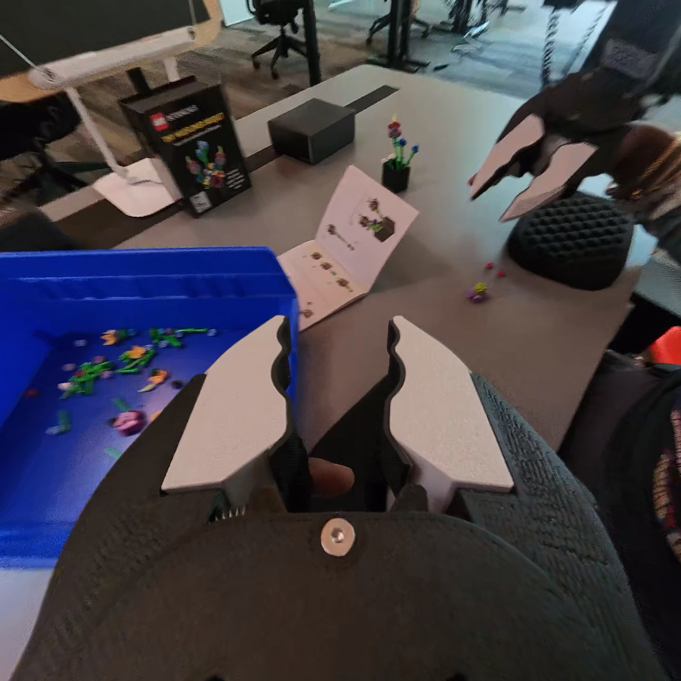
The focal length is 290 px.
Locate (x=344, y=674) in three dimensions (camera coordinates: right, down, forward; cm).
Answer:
(0.0, 4.2, 3.6)

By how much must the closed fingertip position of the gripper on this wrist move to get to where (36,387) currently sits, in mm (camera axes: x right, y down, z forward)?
(-307, 57, 145)

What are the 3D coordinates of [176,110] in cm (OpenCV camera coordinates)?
(-19.8, -27.8, 34.5)

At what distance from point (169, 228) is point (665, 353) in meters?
1.443

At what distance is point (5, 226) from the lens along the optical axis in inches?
13.59

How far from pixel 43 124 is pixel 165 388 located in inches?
62.20

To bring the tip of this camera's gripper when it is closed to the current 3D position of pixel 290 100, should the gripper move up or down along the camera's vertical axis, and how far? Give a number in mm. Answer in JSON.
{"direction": "up", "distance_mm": 548}

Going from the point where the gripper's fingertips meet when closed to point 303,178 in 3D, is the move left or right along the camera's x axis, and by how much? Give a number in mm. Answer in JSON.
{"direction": "left", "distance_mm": 62}

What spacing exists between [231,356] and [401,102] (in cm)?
77.2

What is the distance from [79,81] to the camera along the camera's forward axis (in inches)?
13.38

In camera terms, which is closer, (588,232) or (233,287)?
(233,287)

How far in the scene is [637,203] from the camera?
11.71 inches

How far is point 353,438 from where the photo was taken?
0.238 metres

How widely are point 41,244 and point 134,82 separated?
169.1cm

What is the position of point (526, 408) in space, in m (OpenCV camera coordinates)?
(0.170, 0.062, 0.261)

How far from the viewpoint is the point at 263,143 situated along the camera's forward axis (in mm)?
553

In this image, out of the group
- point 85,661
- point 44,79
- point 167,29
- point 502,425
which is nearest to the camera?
point 85,661

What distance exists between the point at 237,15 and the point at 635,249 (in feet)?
18.407

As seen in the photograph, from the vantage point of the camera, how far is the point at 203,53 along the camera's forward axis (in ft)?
10.436

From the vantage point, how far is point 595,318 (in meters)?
0.310

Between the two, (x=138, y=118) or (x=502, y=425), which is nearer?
(x=502, y=425)

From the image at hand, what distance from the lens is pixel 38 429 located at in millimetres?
266

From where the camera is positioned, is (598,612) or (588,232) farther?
(588,232)

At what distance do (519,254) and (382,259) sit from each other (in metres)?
0.177

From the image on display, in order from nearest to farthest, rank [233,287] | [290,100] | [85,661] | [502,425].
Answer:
[85,661]
[502,425]
[233,287]
[290,100]

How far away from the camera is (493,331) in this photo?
30.6 cm

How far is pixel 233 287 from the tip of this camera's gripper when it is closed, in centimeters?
16.5
